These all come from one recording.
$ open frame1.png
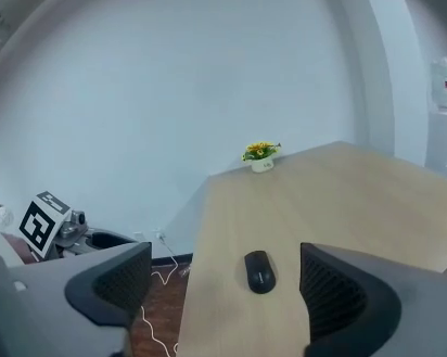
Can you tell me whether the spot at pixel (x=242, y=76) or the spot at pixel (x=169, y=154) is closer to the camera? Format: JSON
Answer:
{"estimate": "spot at pixel (x=242, y=76)"}
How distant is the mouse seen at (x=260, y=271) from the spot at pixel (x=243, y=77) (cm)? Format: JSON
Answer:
{"estimate_cm": 101.1}
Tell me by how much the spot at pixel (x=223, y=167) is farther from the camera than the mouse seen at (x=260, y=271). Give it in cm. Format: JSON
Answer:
{"estimate_cm": 77.5}
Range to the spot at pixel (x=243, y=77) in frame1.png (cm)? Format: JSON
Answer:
{"estimate_cm": 90.5}
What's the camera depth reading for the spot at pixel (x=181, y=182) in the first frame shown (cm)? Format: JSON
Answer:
{"estimate_cm": 114.3}
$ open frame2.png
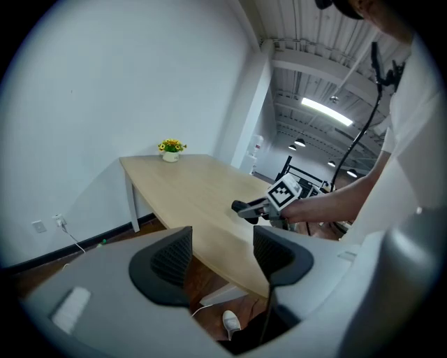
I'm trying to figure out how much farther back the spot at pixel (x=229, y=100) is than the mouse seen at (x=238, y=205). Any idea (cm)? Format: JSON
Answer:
{"estimate_cm": 89.2}
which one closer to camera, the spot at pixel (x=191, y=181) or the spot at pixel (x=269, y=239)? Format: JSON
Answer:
{"estimate": "spot at pixel (x=269, y=239)"}
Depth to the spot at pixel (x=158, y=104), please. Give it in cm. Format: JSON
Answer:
{"estimate_cm": 61.5}
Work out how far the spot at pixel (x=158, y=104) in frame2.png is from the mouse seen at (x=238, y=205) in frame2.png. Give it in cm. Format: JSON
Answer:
{"estimate_cm": 87.1}
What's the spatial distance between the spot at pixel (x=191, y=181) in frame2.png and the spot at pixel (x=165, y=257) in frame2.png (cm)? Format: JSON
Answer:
{"estimate_cm": 57.3}
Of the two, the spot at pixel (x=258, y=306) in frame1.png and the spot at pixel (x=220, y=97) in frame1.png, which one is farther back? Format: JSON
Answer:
{"estimate": "spot at pixel (x=220, y=97) in frame1.png"}
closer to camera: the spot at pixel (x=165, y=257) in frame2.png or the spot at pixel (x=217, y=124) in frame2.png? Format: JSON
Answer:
{"estimate": "spot at pixel (x=165, y=257) in frame2.png"}
